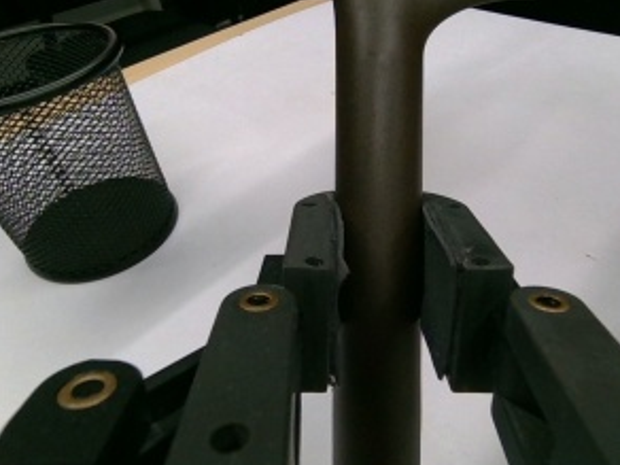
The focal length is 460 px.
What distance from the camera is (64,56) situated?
0.766 feet

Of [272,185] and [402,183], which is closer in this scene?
[402,183]

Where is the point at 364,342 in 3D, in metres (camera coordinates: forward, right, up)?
(0.092, 0.011, -0.022)

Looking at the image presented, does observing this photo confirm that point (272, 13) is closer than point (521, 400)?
No

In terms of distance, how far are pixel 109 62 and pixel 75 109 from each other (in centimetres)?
2.4

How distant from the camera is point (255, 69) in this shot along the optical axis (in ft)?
1.348

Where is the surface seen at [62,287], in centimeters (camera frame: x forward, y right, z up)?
(24.2, -12.4, -2.8)

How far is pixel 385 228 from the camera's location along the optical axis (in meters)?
0.089

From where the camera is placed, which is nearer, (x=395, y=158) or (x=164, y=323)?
(x=395, y=158)

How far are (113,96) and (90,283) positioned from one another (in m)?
0.095

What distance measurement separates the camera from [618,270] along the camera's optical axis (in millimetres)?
205

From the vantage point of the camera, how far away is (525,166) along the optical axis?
0.269 meters

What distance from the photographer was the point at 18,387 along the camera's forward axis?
0.664ft

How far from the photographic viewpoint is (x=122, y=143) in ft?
0.718

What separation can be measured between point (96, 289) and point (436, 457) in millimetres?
178

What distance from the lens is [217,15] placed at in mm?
1679

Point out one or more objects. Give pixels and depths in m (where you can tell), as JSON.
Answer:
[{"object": "mesh cup", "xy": [35, 149]}, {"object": "handle", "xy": [379, 192], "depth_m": 0.087}]

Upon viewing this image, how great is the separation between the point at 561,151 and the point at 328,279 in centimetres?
26.1
